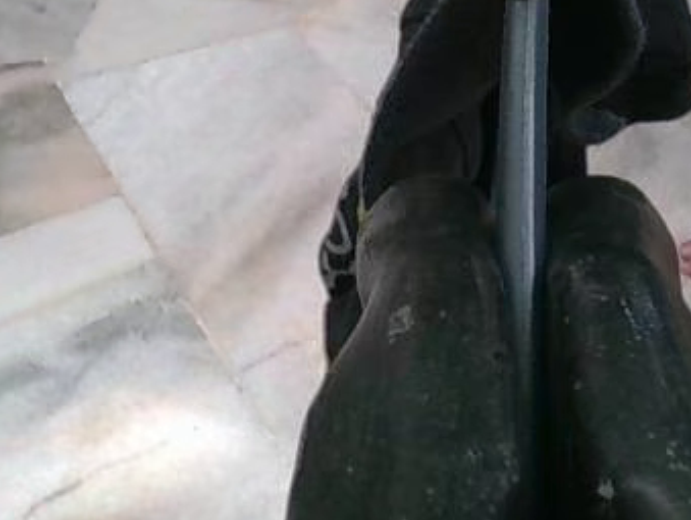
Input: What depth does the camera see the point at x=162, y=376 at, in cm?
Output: Maybe 94.7 cm.
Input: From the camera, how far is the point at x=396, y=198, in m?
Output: The camera is 0.089 m from the point at x=396, y=198.
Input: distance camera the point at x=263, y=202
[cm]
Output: Approximately 105.2 cm.
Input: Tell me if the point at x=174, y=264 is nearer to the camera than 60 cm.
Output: Nope.
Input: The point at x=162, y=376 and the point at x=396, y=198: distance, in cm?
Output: Estimated: 89.0 cm.
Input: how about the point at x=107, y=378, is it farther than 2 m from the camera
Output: Nope.
